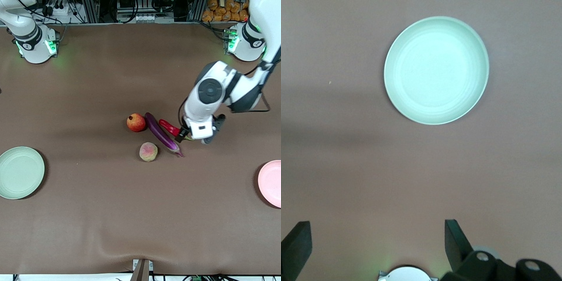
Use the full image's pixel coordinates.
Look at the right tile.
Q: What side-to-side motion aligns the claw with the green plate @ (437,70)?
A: 11.2 centimeters to the right
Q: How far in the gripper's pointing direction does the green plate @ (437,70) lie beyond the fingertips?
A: 36.3 centimeters
